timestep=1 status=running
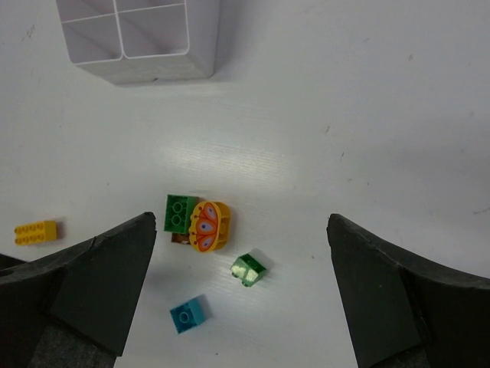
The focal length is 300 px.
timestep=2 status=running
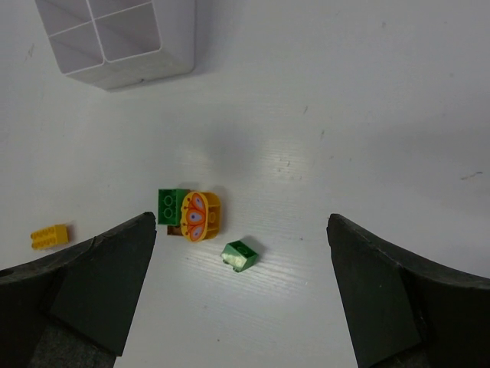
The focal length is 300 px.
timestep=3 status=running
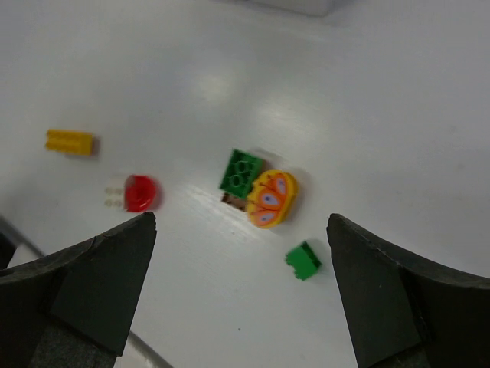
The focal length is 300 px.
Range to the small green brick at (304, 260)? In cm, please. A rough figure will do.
30 centimeters
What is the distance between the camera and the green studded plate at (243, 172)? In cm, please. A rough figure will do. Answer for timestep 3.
32 centimeters
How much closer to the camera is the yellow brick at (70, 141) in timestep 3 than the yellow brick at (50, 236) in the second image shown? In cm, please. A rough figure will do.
8 centimeters
